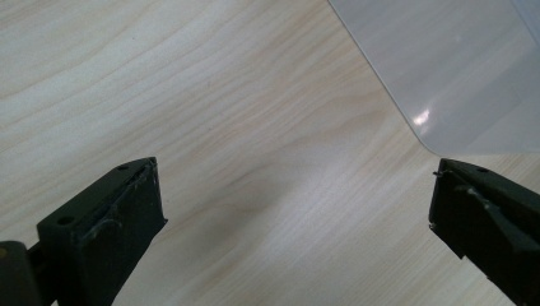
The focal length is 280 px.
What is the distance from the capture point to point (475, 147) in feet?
0.650

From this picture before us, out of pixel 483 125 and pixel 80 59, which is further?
pixel 483 125

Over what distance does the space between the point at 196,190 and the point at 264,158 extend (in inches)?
1.71

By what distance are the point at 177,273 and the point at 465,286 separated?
0.189 metres

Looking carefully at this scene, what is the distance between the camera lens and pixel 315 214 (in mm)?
170

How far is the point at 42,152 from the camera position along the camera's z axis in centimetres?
14.5

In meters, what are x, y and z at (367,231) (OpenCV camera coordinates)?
(0.063, 0.050, 0.175)

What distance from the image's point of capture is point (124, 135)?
153 mm

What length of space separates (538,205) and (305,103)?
0.127 meters

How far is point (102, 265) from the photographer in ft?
0.210

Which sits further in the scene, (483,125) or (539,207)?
(483,125)

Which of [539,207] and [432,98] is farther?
[432,98]

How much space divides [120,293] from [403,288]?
16.9 centimetres

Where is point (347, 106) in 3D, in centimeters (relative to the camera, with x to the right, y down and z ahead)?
(5.1, -3.0, 18.1)

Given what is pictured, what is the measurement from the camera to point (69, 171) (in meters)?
0.146

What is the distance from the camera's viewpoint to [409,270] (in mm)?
179

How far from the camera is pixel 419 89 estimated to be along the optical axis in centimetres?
19.3

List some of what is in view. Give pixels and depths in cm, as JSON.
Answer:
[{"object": "box", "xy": [459, 63], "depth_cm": 20.2}]
